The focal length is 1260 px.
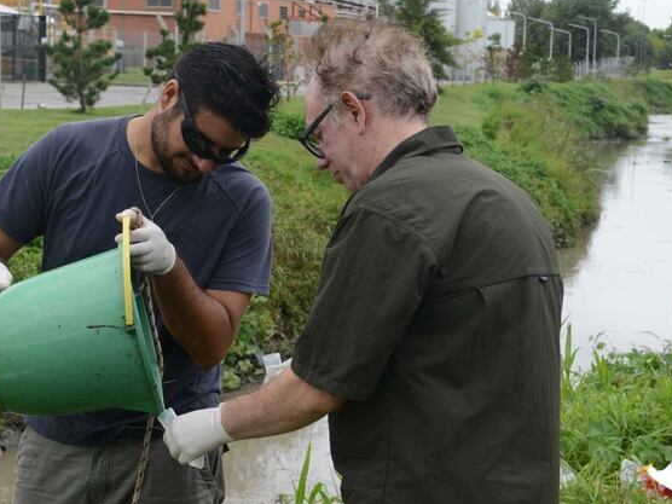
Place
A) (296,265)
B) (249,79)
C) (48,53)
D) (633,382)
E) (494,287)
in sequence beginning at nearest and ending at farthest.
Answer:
(494,287) < (249,79) < (633,382) < (296,265) < (48,53)

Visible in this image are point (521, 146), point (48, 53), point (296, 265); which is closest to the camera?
point (296, 265)

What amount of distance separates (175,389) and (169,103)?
2.08ft

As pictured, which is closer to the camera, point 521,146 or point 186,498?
point 186,498

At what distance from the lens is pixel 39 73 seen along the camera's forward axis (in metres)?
25.5

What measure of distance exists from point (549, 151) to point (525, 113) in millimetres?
3373

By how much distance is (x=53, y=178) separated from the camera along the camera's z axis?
9.06 feet

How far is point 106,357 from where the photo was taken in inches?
91.7

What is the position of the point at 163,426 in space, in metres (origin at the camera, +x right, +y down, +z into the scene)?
(-0.34, 0.35, 2.52)

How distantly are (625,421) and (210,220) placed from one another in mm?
3040

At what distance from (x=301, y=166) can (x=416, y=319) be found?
10976 millimetres

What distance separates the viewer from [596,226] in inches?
696

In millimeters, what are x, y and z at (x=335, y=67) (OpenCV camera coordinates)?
(-1, -324, 2205)

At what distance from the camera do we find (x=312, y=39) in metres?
2.28

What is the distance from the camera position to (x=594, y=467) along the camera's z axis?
4.82m

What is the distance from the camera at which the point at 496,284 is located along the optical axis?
205 cm

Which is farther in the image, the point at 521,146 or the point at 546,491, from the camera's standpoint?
the point at 521,146

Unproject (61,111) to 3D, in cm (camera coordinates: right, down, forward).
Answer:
(-331, -169, 1515)

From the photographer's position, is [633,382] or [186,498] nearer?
[186,498]

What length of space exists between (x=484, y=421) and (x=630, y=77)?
57027 millimetres

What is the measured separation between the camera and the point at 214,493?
2904 mm

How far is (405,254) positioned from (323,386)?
27 centimetres

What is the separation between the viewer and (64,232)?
276 centimetres
